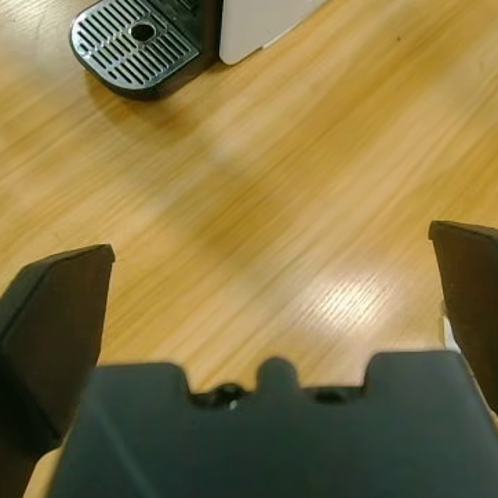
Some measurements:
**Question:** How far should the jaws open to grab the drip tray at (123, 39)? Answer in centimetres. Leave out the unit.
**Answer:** 8.3

